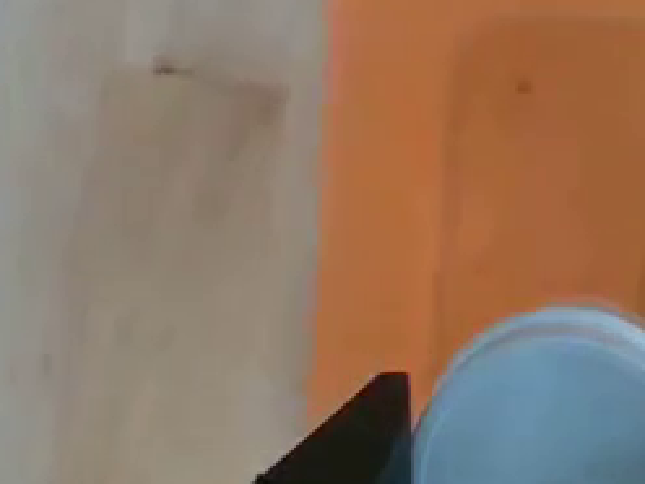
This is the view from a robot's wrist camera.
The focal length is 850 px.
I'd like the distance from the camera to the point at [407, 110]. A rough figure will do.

20 cm

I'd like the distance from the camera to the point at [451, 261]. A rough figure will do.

19 cm

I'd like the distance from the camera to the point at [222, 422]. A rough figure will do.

21 cm

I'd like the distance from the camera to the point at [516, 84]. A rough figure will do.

19 cm

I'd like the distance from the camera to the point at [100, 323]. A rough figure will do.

22 cm

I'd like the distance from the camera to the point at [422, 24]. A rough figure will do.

20 cm

